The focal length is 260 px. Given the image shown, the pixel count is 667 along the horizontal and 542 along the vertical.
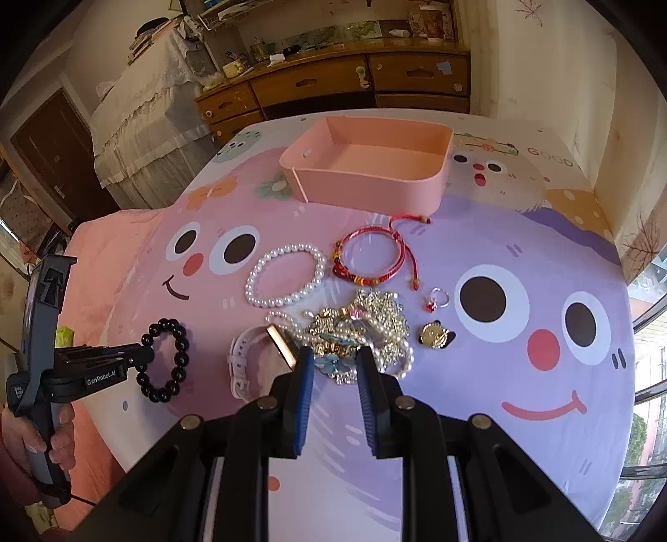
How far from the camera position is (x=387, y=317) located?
0.17 meters

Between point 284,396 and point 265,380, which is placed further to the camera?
point 265,380

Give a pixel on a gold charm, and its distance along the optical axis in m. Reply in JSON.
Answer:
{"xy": [436, 335], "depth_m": 0.168}

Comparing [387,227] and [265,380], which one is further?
[387,227]

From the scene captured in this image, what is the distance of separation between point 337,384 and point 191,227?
0.992 ft

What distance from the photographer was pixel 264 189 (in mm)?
316

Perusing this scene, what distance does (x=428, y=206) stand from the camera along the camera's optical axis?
215mm

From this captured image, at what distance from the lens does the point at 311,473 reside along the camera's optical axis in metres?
0.14

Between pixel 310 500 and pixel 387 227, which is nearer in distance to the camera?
pixel 310 500

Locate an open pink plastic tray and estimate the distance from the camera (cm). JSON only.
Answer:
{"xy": [367, 185], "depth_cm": 21.6}

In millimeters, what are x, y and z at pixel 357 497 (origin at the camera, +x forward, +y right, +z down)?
(128, 15, 141)

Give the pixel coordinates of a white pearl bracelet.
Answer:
(285,275)

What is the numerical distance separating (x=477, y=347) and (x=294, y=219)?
216mm

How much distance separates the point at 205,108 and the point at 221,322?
4.009ft

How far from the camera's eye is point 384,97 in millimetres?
712

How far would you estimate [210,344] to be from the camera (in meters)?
0.22

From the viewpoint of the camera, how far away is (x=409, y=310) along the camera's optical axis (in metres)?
0.19

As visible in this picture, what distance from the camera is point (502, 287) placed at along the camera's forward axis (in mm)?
175

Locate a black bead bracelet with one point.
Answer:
[166, 362]

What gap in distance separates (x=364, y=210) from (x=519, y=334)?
7.21 inches

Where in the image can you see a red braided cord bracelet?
(368,261)

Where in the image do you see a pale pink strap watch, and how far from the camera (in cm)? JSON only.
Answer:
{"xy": [249, 362], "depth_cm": 19.7}

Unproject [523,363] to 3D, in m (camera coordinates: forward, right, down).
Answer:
(0.142, 0.138, 0.055)
